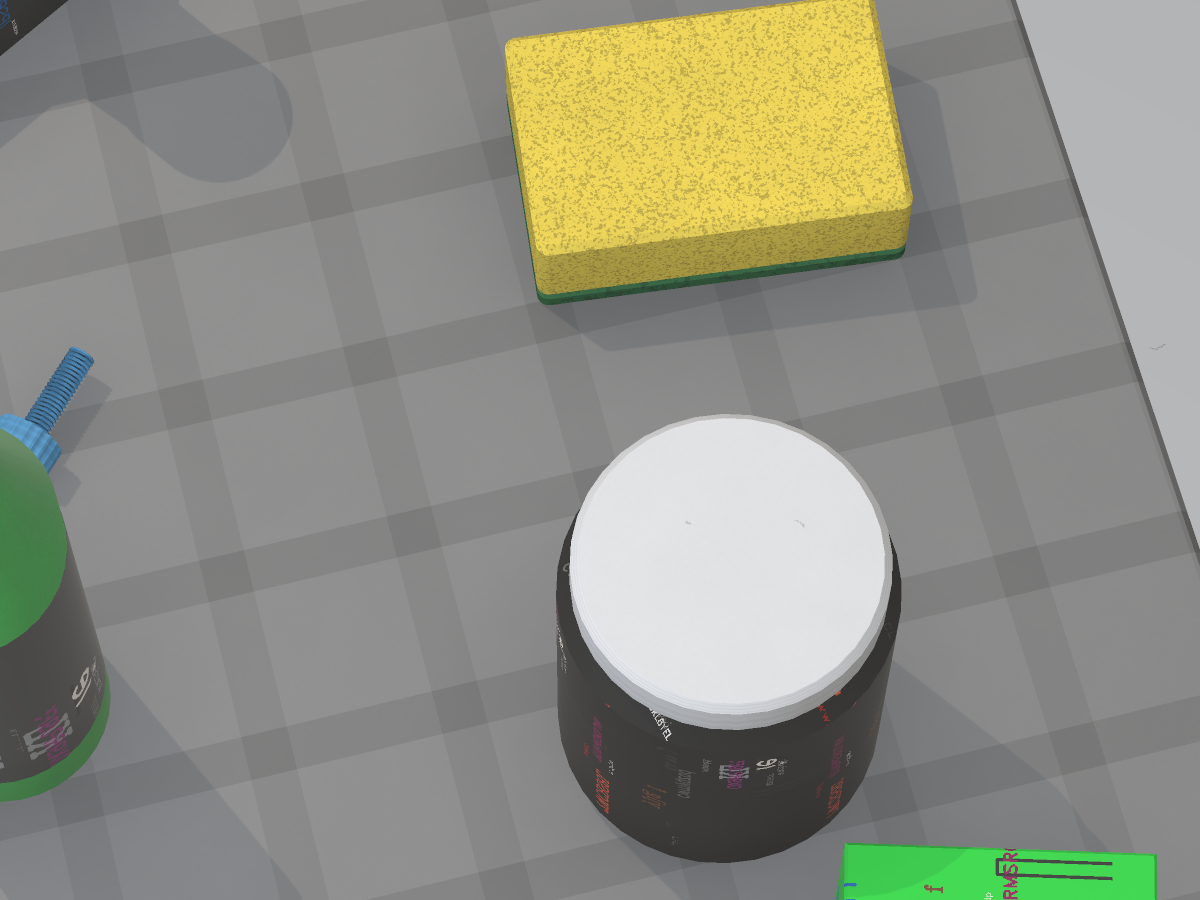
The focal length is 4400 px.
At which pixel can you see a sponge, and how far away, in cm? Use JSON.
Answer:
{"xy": [707, 149], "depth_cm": 119.3}

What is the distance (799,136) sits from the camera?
3.921 feet

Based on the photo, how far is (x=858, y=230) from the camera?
3.928 feet

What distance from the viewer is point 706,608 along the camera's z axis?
1057 millimetres

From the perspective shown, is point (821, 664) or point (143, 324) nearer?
point (821, 664)

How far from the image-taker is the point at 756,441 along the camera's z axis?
107.4 centimetres

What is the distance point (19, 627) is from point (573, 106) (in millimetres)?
237

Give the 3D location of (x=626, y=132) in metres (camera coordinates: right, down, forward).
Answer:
(0.007, -0.086, 1.195)

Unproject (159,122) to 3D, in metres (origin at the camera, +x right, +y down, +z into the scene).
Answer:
(-0.124, -0.092, 1.235)

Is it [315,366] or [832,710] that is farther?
[315,366]

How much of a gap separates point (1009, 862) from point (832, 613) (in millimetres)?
83

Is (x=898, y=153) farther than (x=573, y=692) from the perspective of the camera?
Yes

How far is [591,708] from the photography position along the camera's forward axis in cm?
108.4

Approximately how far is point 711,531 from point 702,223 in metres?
0.145

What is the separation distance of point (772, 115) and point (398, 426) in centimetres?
13.2

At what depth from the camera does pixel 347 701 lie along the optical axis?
116.8 cm

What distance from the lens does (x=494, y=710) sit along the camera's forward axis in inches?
45.94

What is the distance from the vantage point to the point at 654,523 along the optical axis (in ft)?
3.495
